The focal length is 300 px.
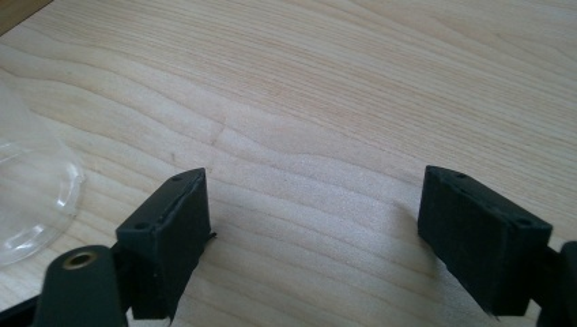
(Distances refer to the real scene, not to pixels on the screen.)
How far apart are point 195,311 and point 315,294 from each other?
3.8 centimetres

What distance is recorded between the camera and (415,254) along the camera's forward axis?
100 millimetres

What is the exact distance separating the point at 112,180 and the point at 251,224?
0.06 meters

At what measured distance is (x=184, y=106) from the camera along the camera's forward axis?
13.2 cm

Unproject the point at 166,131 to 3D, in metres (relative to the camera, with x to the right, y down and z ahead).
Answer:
(-0.051, -0.013, 0.125)

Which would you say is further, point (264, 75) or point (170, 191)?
point (264, 75)

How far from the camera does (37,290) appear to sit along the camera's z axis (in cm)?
9.4

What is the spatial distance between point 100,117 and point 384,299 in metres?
0.13

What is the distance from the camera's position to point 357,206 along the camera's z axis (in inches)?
4.24

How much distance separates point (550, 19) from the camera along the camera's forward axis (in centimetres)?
16.3

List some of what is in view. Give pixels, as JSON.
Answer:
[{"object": "glass", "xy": [27, 205]}]

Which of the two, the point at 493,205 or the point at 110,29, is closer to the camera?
the point at 493,205

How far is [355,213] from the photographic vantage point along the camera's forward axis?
106 mm

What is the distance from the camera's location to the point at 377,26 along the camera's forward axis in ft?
0.52

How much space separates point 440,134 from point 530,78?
0.06 m

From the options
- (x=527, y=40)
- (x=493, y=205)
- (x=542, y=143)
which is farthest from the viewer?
(x=527, y=40)

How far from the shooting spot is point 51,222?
0.10 metres

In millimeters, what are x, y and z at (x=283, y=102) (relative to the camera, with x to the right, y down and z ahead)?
(-2, -27, 133)
